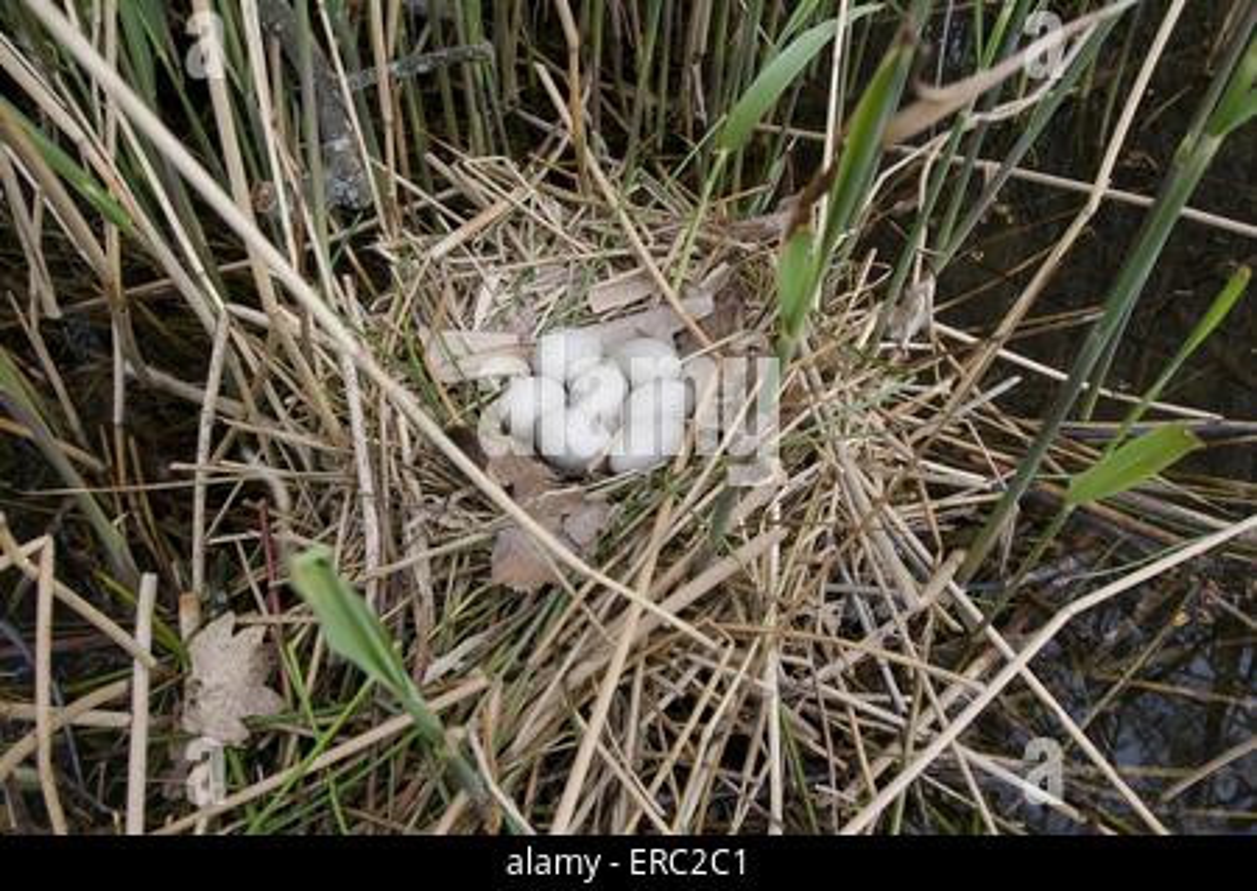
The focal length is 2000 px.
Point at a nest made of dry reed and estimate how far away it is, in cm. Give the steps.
Location: (671, 534)
Edges: (208, 467), (956, 607)
Apparent size = √((956 − 208)² + (607 − 467)²) = 761 px
Actual size ≈ 46.0 cm
Depth = focal length × actual size / apparent size = 2000 × 46.0 / 761 = 120.9 cm
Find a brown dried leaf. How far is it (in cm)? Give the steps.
Location: (227, 682)
Edges: (224, 744), (233, 613)
Apparent size = √((233 − 224)² + (744 − 613)²) = 131 px
Actual size ≈ 7.7 cm
Depth = focal length × actual size / apparent size = 2000 × 7.7 / 131 = 117.6 cm
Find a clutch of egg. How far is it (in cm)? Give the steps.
Location: (596, 403)
Edges: (495, 403), (685, 403)
Apparent size = 685 − 495 = 190 px
Actual size ≈ 11.8 cm
Depth = focal length × actual size / apparent size = 2000 × 11.8 / 190 = 124.2 cm
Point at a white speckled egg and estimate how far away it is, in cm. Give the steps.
Location: (571, 439)
Edges: (537, 431), (607, 445)
Apparent size = √((607 − 537)² + (445 − 431)²) = 71 px
Actual size ≈ 4.4 cm
Depth = focal length × actual size / apparent size = 2000 × 4.4 / 71 = 123.9 cm
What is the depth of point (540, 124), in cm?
148.4
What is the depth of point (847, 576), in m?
1.229
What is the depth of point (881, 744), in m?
1.182
